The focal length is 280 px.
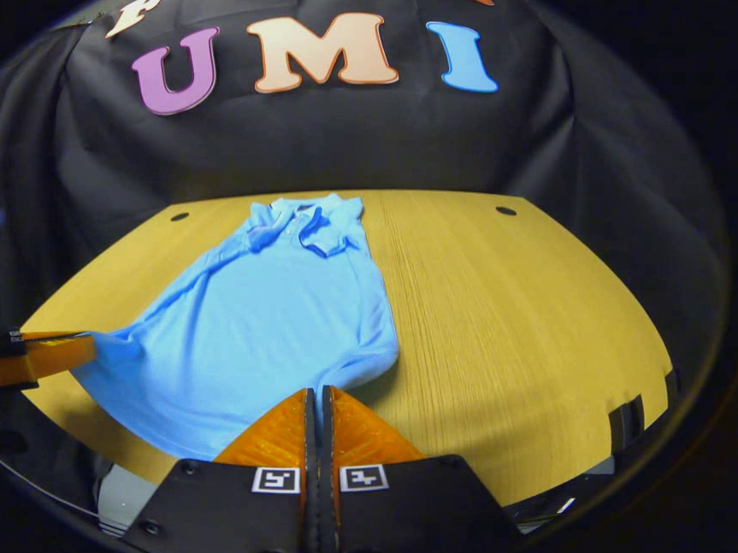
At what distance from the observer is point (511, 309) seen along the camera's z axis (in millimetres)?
318

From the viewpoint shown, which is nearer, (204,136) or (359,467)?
(359,467)

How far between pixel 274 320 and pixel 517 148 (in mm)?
829

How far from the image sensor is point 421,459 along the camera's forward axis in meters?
0.070

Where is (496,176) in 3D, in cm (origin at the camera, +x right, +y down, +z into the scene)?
(39.8, -33.2, 71.3)

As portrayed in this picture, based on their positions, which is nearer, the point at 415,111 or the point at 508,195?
the point at 415,111

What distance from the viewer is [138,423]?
139mm

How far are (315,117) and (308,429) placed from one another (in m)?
0.720

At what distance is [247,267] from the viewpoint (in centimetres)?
38.3

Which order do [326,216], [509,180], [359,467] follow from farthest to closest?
1. [509,180]
2. [326,216]
3. [359,467]

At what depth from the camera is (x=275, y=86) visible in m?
0.493

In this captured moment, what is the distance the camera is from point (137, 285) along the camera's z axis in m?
0.345

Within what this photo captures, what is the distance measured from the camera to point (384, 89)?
535mm

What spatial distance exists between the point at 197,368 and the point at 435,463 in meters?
0.255

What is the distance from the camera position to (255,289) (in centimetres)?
34.0

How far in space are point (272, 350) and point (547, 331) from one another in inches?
12.81

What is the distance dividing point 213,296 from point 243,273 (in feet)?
0.210

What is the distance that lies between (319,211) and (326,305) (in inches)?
9.81

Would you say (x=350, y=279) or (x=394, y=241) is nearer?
(x=350, y=279)

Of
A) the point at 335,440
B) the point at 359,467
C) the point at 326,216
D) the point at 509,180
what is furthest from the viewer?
the point at 509,180

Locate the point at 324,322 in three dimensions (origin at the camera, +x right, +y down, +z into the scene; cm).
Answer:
(-4.8, 5.8, 29.8)

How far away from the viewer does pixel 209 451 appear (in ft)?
0.496

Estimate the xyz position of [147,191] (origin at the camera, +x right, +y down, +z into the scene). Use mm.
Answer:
(-654, -304, 589)
